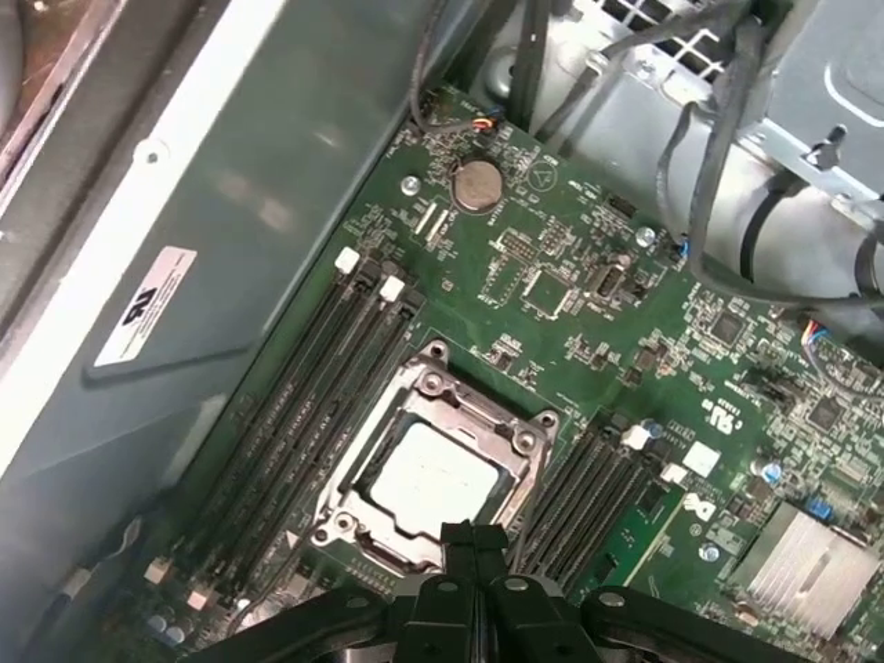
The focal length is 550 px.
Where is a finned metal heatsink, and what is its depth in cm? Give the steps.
Position in the image: (803, 572)
Endpoints: (755, 543), (855, 603)
Apparent size = √((855 − 755)² + (603 − 543)²) = 117 px
Physical size ≈ 4.8 cm
Depth = focal length × physical size ÷ apparent size = 550 × 4.8 ÷ 117 = 22.6 cm
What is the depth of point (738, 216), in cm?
24.6
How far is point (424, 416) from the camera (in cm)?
22.9
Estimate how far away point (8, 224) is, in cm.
8.0
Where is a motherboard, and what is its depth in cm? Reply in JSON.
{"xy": [499, 339], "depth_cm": 23.6}
